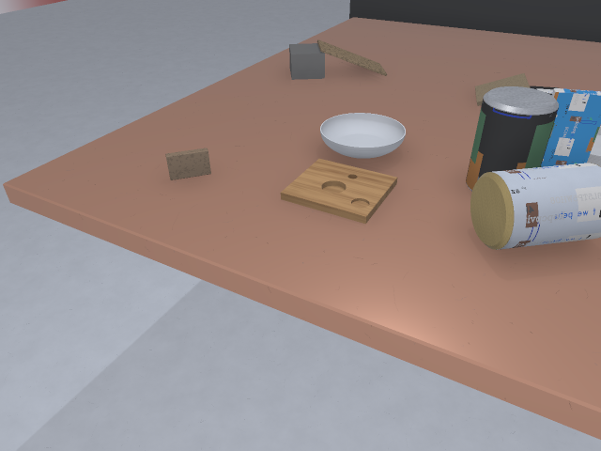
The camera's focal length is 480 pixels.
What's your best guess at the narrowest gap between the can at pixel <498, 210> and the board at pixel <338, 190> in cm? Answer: 9.4 cm.
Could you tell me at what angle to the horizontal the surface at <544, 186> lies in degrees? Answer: 27 degrees.
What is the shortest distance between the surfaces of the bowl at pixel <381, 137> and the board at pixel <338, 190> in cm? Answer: 1.6 cm.
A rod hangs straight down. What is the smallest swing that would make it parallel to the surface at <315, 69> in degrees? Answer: 0 degrees.
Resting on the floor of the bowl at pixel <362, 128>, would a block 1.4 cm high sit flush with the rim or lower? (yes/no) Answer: Yes.
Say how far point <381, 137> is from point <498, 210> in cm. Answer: 26.2 cm.
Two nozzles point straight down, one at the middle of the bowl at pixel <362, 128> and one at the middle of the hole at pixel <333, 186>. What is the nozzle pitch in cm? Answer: 12.3 cm.
